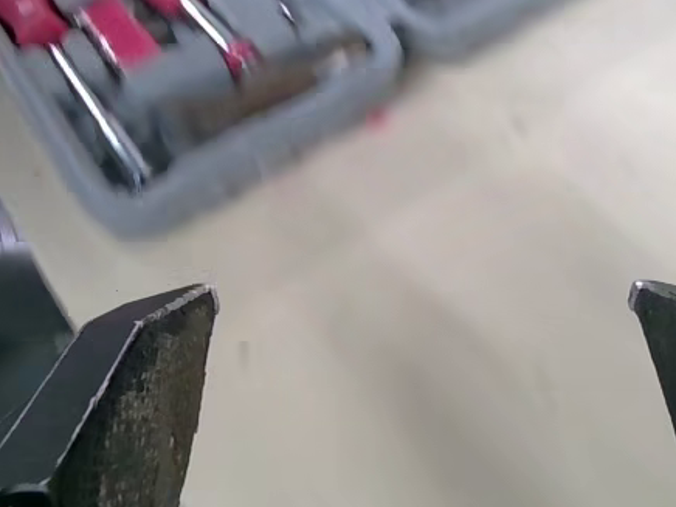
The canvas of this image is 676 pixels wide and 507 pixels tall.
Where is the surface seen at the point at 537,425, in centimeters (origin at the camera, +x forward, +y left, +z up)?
(15.2, -5.1, -4.4)

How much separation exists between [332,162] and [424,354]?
77mm

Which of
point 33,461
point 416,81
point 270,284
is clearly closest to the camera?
point 33,461

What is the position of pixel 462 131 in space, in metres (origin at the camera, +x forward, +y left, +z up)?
(0.211, -0.044, 0.043)

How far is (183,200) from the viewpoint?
0.641 feet

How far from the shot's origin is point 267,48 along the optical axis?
22.8cm

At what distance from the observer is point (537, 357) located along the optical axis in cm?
16.5

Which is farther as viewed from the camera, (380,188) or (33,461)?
(380,188)

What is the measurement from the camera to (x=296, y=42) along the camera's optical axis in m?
0.23

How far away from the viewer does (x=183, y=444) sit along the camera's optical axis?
83 mm

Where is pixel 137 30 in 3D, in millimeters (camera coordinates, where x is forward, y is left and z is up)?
(237, 77, 86)

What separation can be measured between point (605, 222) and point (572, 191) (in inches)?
0.59

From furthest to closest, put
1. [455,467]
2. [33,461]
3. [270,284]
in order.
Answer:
[270,284] → [455,467] → [33,461]

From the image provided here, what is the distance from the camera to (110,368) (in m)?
0.07

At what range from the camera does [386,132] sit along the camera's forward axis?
0.21 metres

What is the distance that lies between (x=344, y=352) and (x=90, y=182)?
0.334ft

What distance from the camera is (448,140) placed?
21.0 cm

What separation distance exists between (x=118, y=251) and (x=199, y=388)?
124 millimetres

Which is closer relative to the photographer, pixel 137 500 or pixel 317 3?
pixel 137 500

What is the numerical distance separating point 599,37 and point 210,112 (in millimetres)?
147

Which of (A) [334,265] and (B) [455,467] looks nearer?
(B) [455,467]

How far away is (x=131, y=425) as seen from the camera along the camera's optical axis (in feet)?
0.22

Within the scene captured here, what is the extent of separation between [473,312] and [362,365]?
0.04 m
